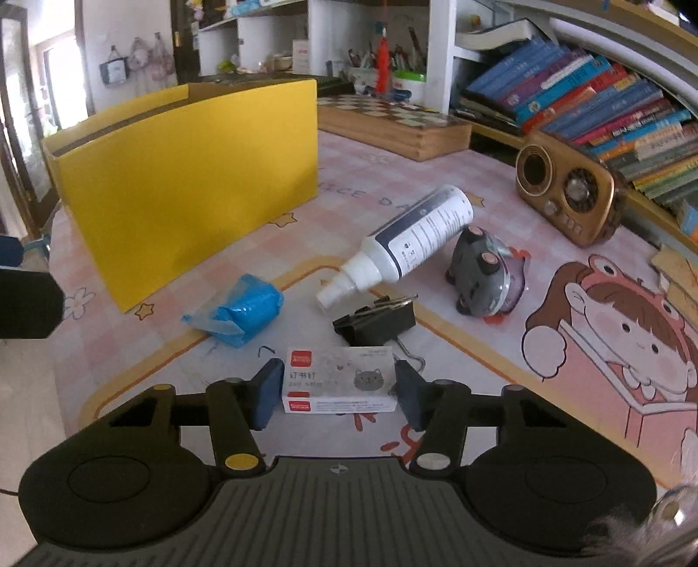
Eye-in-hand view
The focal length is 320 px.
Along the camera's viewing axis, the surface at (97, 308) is 20.1 cm out.
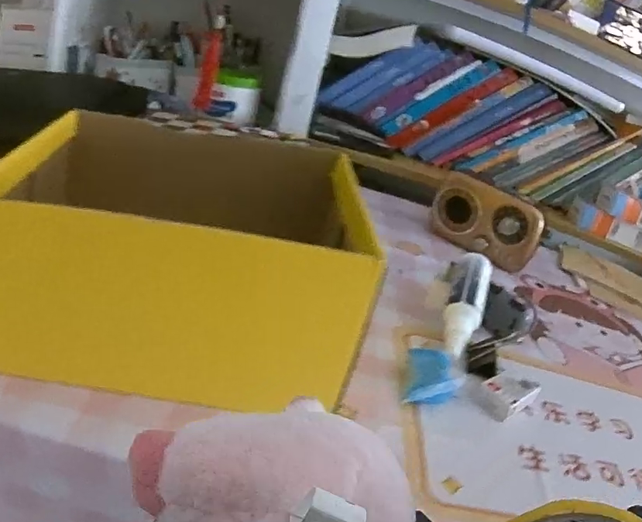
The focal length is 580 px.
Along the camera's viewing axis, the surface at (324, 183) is 49.9 cm out.
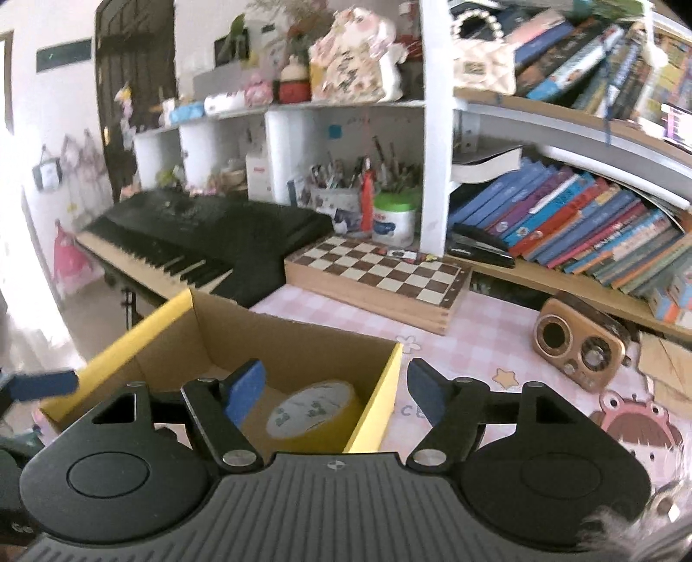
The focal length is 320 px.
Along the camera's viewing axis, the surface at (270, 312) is 49.5 cm out.
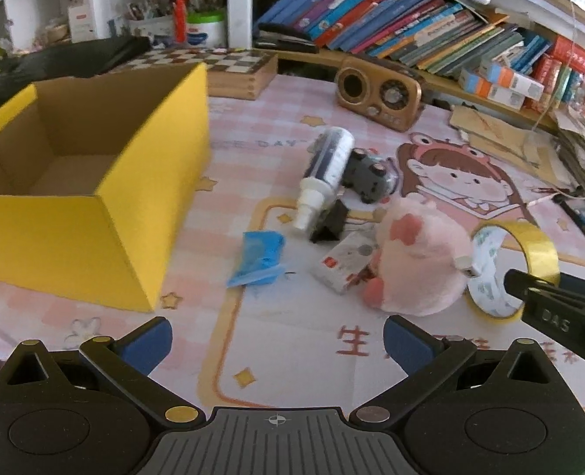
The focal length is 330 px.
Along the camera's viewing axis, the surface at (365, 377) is 21.2 cm out.
